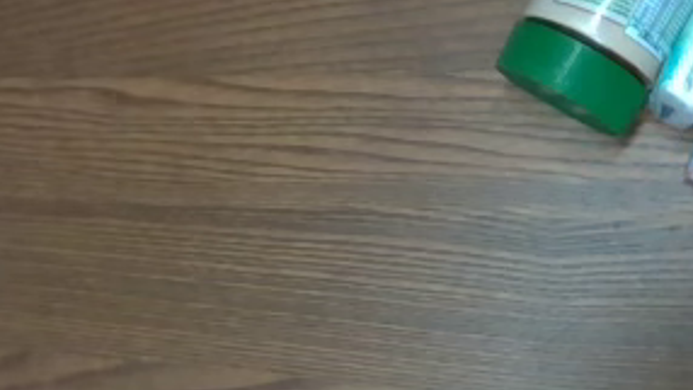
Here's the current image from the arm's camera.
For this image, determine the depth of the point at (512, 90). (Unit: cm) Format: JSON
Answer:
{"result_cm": 39.0}
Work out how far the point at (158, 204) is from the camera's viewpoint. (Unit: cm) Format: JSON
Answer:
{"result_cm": 46.0}
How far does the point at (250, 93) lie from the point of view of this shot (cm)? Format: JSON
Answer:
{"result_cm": 44.3}
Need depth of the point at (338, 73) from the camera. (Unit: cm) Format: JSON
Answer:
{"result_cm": 42.5}
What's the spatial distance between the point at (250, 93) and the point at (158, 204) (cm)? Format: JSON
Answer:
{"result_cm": 8.4}
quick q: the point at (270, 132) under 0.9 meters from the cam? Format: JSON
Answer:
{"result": true}
